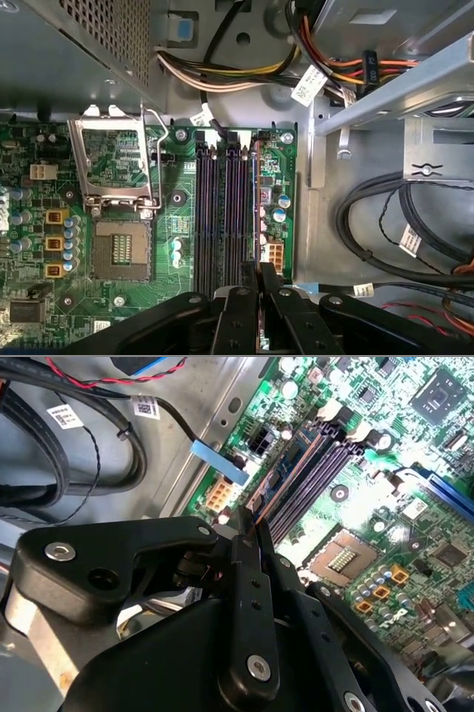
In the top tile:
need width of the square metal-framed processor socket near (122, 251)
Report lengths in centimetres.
4.0
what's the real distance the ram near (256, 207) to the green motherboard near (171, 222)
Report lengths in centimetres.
6.0
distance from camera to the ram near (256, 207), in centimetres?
19.6
